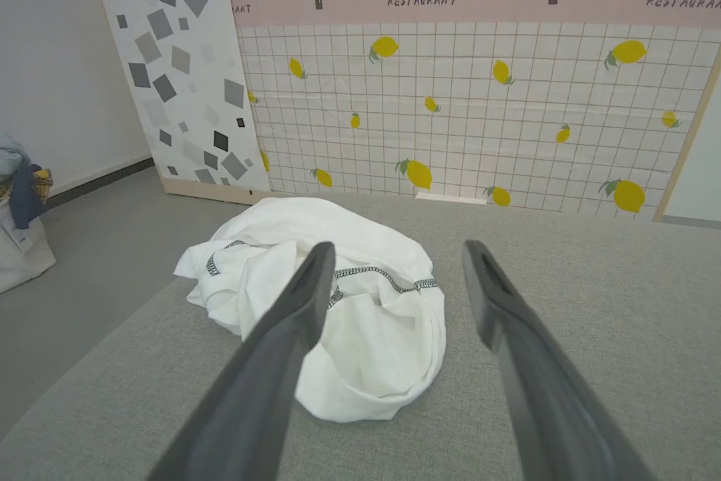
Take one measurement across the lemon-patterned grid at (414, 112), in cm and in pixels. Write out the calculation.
True span ≈ 125.1 cm
Edge pixels: (252, 106), (691, 124)
Span in the image = √((691 − 252)² + (124 − 106)²) = 439 px
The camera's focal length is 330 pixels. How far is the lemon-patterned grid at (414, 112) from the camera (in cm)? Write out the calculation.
Distance from the camera = focal length × true span ÷ span in the image = 330 × 125.1 ÷ 439 = 94.0 cm
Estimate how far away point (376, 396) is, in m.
0.23
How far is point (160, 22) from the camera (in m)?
1.04
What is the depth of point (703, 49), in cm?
69.7
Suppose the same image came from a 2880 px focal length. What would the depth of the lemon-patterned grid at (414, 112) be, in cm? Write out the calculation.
Distance from the camera = focal length × true span ÷ span in the image = 2880 × 125.1 ÷ 439 = 820.7 cm
